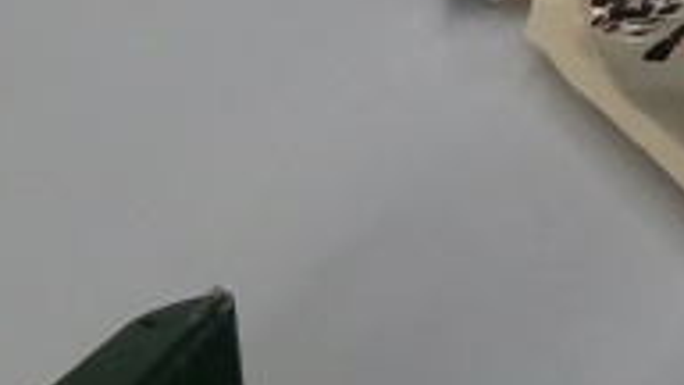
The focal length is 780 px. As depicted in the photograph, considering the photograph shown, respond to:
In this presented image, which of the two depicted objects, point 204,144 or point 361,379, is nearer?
point 361,379

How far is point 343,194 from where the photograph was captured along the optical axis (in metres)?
0.184

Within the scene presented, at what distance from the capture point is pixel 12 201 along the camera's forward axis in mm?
225

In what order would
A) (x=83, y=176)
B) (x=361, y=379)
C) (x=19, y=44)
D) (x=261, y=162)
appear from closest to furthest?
(x=361, y=379), (x=261, y=162), (x=83, y=176), (x=19, y=44)

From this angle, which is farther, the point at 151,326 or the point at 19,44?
the point at 19,44

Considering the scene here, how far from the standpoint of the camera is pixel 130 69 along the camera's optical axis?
24.0cm

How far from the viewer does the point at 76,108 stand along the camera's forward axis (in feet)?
0.781

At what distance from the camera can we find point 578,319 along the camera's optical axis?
14.4 centimetres

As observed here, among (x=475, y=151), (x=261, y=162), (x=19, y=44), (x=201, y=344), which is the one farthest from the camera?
(x=19, y=44)

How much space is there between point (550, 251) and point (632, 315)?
2.3 centimetres

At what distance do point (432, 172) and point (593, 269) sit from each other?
0.149 feet

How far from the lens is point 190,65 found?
232 mm

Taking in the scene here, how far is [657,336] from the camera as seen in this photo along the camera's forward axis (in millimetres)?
136

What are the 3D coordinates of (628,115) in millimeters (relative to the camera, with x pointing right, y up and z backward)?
(61, 17, -159)

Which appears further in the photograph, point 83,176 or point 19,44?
point 19,44

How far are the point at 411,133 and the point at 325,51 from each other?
0.041m

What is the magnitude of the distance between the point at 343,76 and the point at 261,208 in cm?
4.2

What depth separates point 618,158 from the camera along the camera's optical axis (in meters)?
0.162

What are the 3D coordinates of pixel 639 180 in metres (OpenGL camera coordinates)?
(0.063, 0.003, -0.157)

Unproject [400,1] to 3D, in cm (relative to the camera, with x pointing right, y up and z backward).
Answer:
(1.7, 5.1, -21.6)

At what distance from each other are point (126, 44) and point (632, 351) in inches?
6.90

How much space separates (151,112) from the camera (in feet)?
0.742

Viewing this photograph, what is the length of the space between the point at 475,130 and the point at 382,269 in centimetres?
4.0
